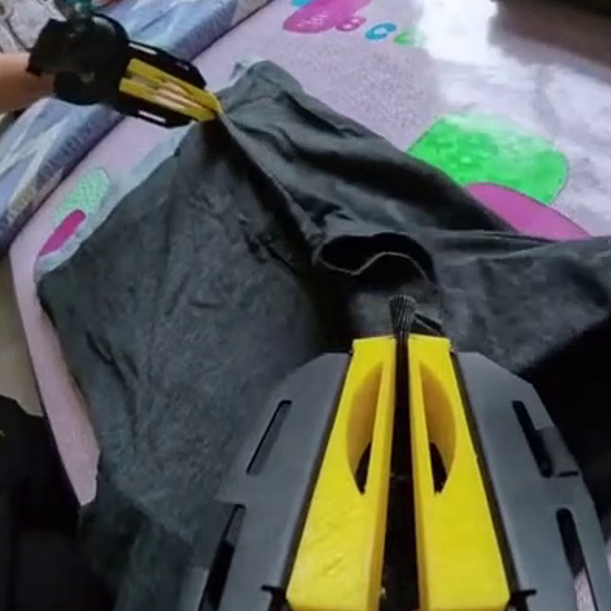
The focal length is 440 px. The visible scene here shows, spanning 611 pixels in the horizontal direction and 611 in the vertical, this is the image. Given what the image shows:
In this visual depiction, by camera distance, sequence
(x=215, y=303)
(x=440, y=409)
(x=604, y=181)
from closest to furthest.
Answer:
(x=440, y=409)
(x=604, y=181)
(x=215, y=303)

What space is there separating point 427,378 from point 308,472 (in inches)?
1.55

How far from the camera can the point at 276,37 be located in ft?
1.91

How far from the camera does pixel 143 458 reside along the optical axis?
317mm

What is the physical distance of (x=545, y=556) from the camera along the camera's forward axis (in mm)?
54

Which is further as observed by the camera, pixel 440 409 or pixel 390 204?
pixel 390 204

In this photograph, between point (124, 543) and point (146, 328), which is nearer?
point (124, 543)

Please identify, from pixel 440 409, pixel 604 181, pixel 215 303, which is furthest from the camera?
pixel 215 303

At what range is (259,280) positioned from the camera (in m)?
0.35

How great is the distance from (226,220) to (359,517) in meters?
0.37

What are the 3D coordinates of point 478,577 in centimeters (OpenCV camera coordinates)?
(2.5, 4.2, 5.5)

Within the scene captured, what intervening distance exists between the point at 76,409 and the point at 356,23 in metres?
0.56

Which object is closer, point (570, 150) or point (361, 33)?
point (570, 150)

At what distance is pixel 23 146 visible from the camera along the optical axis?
2.567 feet

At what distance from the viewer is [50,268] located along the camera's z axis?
0.55 m

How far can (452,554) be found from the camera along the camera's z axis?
5.9 centimetres

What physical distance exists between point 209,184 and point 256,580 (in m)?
0.44

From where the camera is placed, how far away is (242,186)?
422mm

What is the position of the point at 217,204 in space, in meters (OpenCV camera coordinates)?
(-0.089, -0.099, 0.429)

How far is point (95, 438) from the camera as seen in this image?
37.8cm

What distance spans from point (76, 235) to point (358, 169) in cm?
40.8

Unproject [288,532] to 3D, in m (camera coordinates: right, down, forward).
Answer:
(-0.004, 0.037, 0.067)

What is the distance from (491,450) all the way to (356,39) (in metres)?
0.55
